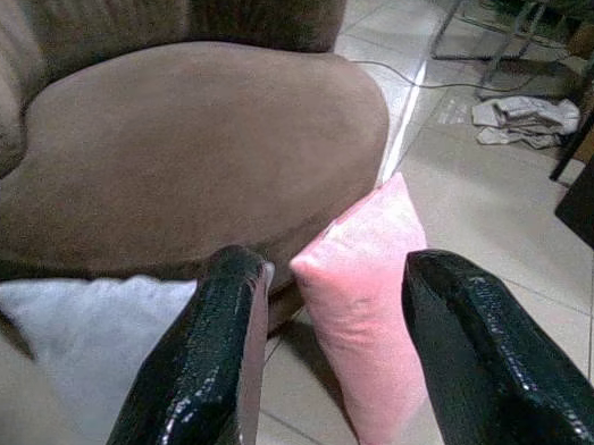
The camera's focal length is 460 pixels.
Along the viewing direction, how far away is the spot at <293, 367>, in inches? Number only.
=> 33.2
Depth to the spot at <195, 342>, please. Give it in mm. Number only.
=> 63
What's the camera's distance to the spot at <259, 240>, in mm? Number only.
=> 586
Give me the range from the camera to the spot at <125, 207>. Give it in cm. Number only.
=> 55.0
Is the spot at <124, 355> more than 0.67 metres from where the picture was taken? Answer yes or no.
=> No.
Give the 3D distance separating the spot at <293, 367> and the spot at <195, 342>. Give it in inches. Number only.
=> 32.2
